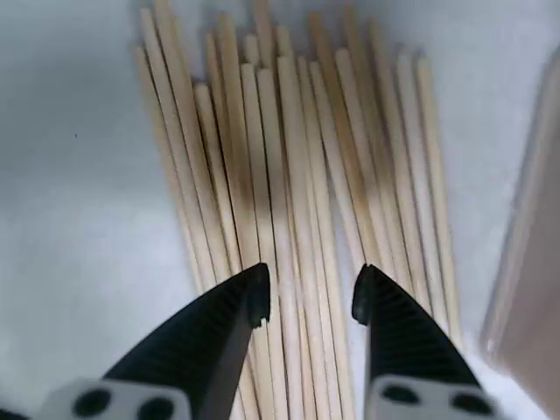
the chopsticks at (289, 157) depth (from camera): 15 centimetres
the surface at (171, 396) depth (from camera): 7 centimetres
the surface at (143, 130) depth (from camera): 15 centimetres
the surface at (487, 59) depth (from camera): 16 centimetres
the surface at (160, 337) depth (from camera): 9 centimetres
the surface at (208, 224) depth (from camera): 16 centimetres
